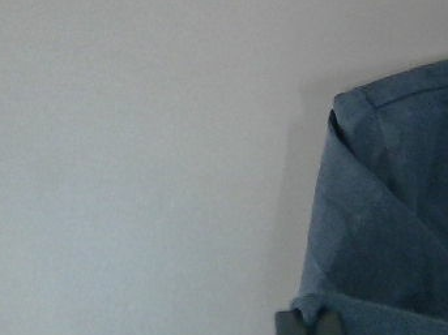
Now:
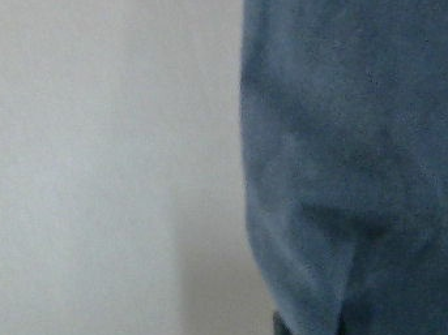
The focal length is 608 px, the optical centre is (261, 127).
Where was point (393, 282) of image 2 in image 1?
out of view
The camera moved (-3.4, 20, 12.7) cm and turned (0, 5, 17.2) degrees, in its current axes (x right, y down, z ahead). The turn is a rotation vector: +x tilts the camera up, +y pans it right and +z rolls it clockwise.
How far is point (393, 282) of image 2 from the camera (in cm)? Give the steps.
Same point in image 1: out of view, so can't triangulate
Estimated depth ≈ 16.1 cm
